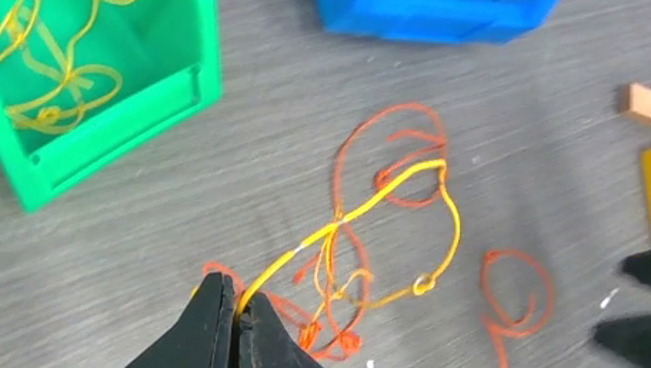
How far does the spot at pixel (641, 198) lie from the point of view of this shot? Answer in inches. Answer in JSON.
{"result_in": 22.1}
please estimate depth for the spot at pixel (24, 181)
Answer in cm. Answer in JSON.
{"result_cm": 25.9}
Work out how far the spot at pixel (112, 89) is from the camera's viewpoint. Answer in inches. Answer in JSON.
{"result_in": 13.0}
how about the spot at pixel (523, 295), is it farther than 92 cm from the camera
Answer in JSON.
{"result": false}
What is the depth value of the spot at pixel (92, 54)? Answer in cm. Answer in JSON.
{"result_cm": 32.8}
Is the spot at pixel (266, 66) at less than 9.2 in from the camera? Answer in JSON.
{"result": false}
